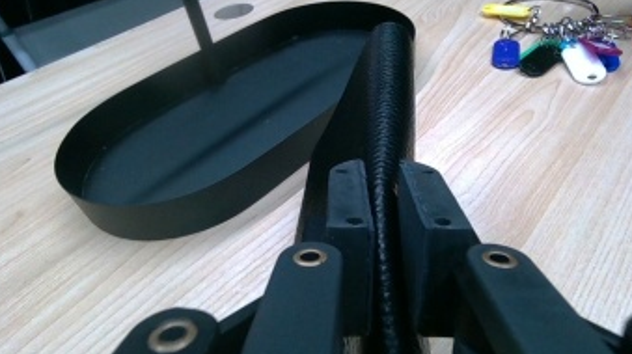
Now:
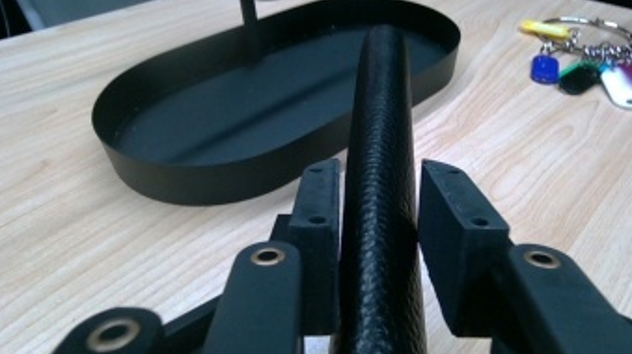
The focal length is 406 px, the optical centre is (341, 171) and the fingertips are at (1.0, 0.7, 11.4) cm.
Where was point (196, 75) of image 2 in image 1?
[161, 105]
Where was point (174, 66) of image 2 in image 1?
[137, 99]
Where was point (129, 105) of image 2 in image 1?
[97, 145]
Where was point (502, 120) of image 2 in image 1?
[462, 112]
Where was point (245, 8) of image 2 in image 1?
[198, 32]
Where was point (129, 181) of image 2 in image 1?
[98, 222]
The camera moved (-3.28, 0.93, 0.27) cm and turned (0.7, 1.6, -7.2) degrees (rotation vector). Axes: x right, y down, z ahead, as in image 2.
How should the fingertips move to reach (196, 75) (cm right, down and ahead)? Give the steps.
Match in image 1: (161, 105)
Lens distortion: small
With the camera's turn undone = (161, 105) rotated by (-0.7, -1.6, 7.2) degrees = (157, 86)
Parallax in x = 157 - 196 = -39 px
Pixels from centre = 157 - 341 = -184 px
Depth = (focal length · move right - pixels from centre · move ahead) / parallax = (406 · (-3.28) - (-184) · 0.27) / (-39) = (-1331.68 - (-49.68)) / (-39) = -1282 / (-39) = 32.9 cm
Right of the camera = (x - centre x) · depth / focal length = (196 - 341) · 32.9 / 406 = -11.8 cm
Down from the camera = (y - centre y) · depth / focal length = (75 - 171) · 32.9 / 406 = -7.8 cm
From the fingertips = (right, down, depth) - fingertips = (-11.8, -7.8, 32.9) - (1.0, 0.7, 11.4) = (-12.8, -8.5, 21.5) cm
Would closing now pinch that exact spot? no
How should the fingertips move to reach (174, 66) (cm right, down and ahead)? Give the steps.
Match in image 1: (137, 99)
Lens distortion: small
With the camera's turn undone = (137, 99) rotated by (-0.7, -1.6, 7.2) degrees = (134, 77)
Parallax in x = 134 - 174 = -40 px
Pixels from centre = 134 - 341 = -207 px
Depth = (focal length · move right - pixels from centre · move ahead) / parallax = (406 · (-3.28) - (-207) · 0.27) / (-40) = (-1331.68 - (-55.89)) / (-40) = -1275.79 / (-40) = 31.9 cm
Right of the camera = (x - centre x) · depth / focal length = (174 - 341) · 31.9 / 406 = -13.1 cm
Down from the camera = (y - centre y) · depth / focal length = (66 - 171) · 31.9 / 406 = -8.2 cm
From the fingertips = (right, down, depth) - fingertips = (-13.1, -8.2, 31.9) - (1.0, 0.7, 11.4) = (-14.1, -8.9, 20.5) cm
Would closing now pinch that exact spot? no
